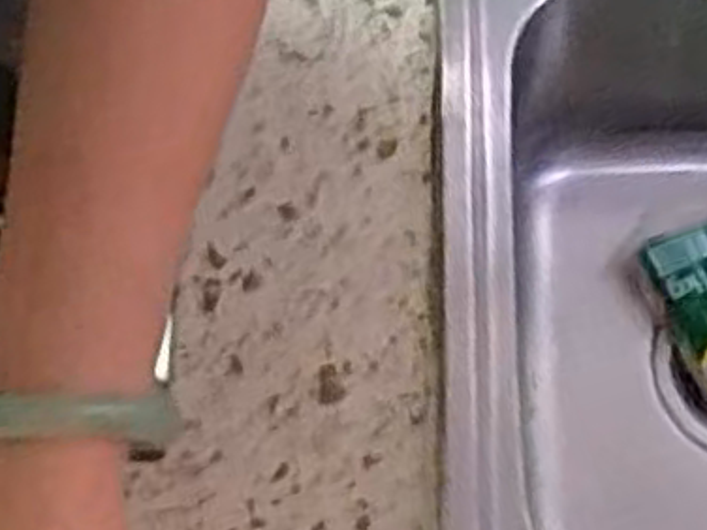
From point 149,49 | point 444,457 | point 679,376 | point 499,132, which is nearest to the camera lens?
point 149,49

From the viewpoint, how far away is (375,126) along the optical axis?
54.8cm

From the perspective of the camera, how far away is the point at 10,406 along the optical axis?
372mm

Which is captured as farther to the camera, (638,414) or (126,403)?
(638,414)

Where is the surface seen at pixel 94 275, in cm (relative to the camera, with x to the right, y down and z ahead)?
(-7.3, 0.2, 36.6)

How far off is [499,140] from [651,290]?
20.5cm

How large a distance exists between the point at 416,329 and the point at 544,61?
0.572 feet

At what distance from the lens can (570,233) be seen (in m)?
0.732

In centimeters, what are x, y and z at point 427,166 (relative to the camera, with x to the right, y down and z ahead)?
(3.3, -4.3, 54.1)

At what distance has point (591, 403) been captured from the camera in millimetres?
720

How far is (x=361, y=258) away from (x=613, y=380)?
24.8 centimetres

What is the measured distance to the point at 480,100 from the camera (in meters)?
0.549

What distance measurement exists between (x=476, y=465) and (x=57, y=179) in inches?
8.28

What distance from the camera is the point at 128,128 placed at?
36.6cm

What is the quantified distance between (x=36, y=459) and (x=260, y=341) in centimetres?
16.3

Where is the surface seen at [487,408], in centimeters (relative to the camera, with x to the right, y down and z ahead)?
(5.5, 5.9, 50.9)

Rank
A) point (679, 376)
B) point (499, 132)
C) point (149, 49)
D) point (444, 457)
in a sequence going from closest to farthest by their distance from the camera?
point (149, 49) < point (444, 457) < point (499, 132) < point (679, 376)

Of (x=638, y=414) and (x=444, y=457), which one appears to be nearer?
(x=444, y=457)

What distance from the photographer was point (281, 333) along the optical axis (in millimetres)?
523

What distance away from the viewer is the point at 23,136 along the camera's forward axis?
39.3 centimetres

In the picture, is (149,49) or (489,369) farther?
(489,369)

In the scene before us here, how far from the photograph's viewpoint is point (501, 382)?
1.692ft

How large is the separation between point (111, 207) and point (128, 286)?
0.077ft
